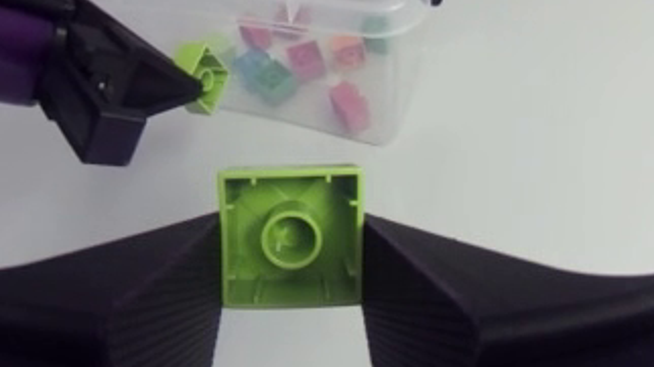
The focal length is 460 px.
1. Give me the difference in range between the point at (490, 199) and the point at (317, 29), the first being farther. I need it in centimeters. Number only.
11
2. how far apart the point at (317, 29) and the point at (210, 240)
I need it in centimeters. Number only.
18
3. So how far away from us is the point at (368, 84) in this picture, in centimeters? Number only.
31
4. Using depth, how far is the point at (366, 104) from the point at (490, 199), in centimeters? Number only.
13
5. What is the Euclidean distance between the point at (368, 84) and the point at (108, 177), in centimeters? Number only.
28
